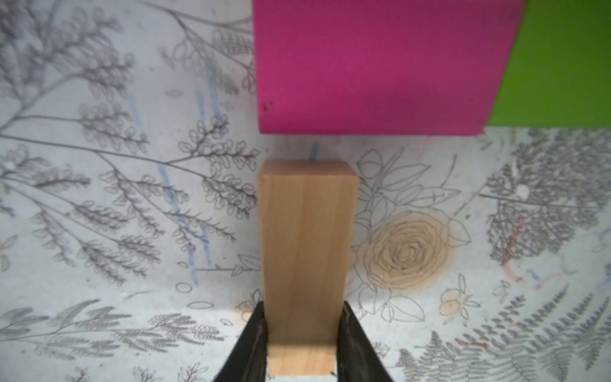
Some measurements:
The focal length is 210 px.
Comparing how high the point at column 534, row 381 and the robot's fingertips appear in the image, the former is lower.
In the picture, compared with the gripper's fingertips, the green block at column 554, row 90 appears higher.
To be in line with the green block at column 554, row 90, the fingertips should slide 7 cm right.
